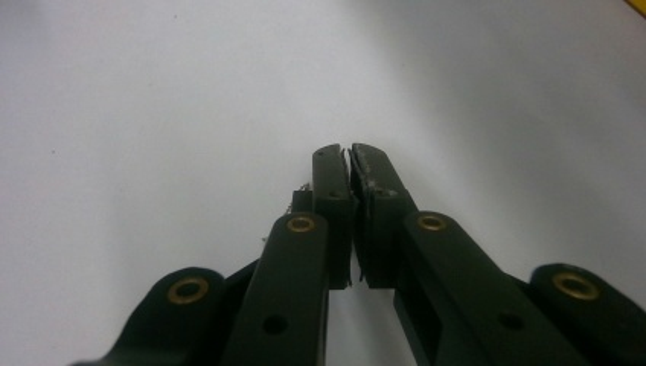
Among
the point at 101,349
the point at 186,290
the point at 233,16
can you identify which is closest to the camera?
the point at 186,290

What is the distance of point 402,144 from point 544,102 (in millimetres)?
52

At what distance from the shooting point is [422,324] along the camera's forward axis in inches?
2.70

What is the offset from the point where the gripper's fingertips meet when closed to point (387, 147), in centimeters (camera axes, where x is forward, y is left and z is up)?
(0.3, -1.4, 1.9)

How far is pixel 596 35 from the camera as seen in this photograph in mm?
122

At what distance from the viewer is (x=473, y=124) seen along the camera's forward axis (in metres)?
0.115

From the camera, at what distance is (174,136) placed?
0.126 metres

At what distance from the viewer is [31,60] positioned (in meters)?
0.147

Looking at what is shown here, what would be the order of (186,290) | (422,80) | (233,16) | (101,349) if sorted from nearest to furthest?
(186,290)
(101,349)
(422,80)
(233,16)

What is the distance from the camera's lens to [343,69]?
0.420ft

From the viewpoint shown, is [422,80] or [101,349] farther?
[422,80]

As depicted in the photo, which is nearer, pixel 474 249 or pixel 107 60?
pixel 474 249

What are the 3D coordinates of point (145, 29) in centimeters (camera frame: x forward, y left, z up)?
(14.6, 7.9, 6.8)

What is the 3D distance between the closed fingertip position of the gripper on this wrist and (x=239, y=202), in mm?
37

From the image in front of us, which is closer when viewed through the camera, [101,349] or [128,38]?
[101,349]

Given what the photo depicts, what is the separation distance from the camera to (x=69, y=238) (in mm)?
116

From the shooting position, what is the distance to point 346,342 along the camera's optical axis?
3.76 inches

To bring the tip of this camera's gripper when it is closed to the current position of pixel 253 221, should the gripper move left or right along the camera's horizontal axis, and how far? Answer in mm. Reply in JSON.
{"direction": "left", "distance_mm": 32}

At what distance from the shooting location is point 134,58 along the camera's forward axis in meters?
0.141

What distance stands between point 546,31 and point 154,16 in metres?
0.163

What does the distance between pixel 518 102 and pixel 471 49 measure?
2.7 centimetres

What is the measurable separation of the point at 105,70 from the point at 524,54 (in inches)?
6.65

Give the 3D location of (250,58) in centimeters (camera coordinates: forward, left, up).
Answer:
(13.5, 2.9, 5.1)

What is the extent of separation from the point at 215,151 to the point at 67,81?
7.9cm

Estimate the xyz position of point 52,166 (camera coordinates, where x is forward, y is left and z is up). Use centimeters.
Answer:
(12.7, 10.4, 0.6)

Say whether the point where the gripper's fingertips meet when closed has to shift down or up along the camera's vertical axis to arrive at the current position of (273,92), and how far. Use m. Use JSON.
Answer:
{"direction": "up", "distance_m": 0.041}

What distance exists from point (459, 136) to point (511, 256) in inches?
1.66
